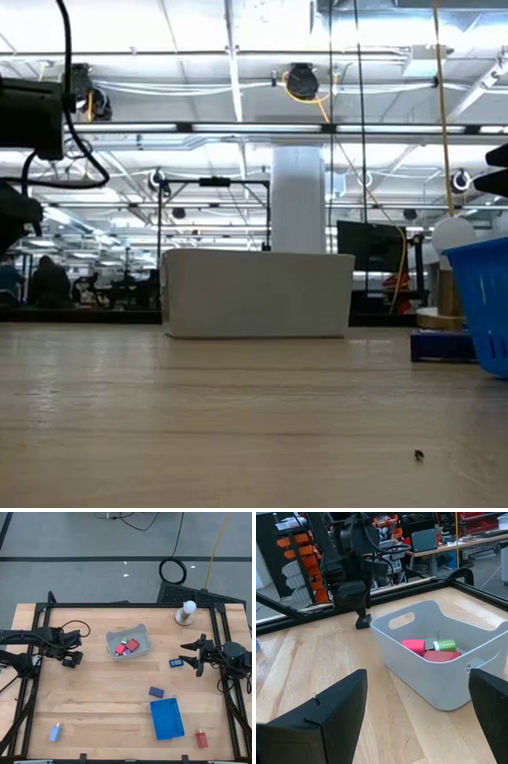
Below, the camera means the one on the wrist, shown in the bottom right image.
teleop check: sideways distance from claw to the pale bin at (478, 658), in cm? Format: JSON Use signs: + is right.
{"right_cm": 8.7}

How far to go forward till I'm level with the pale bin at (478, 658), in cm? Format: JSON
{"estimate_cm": 14.8}

